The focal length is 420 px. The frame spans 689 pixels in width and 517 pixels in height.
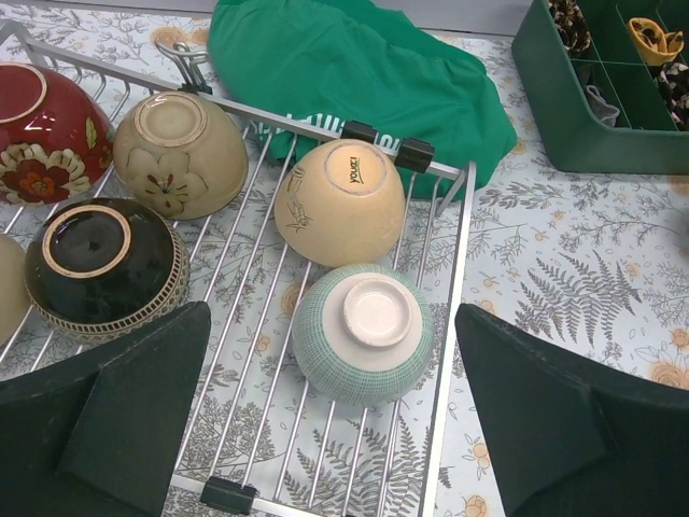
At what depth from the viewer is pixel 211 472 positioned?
31.6 centimetres

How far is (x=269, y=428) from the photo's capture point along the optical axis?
1.110 feet

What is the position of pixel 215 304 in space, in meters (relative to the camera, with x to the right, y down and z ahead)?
(-0.106, 0.037, 0.372)

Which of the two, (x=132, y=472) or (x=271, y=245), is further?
(x=271, y=245)

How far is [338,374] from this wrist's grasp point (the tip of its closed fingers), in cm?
14.9

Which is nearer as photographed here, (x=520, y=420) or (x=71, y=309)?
(x=520, y=420)

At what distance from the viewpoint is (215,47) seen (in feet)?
1.48

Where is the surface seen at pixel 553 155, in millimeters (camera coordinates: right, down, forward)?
(253, -124, 486)

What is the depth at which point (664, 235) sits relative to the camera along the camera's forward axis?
1.573 feet

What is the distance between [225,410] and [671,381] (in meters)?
0.42

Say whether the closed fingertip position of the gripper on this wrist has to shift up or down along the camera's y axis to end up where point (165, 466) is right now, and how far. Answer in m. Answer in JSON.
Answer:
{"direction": "down", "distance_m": 0.037}

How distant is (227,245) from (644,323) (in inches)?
16.76

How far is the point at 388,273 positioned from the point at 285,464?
16.8 centimetres

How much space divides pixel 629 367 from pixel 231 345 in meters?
0.38

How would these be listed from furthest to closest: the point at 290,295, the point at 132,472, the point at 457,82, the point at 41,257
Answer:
the point at 457,82, the point at 290,295, the point at 41,257, the point at 132,472

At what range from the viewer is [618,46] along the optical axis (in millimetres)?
520

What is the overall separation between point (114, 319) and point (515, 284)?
0.36 m

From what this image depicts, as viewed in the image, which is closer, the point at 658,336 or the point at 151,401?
the point at 151,401

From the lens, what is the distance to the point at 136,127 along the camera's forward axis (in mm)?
312

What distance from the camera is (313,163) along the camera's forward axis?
1.058ft

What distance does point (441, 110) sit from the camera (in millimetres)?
430

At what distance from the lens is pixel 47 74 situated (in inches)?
12.34

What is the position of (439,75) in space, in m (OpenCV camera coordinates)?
(0.109, -0.196, 0.442)

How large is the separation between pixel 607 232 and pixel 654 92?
0.17 m

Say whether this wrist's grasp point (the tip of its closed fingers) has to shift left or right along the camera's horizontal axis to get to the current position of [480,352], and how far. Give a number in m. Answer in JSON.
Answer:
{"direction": "right", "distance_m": 0.045}

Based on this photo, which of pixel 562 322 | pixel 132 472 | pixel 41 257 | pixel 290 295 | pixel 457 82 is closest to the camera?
pixel 132 472

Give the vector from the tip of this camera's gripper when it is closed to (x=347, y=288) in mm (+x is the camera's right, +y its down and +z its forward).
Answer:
(9, 0, 148)
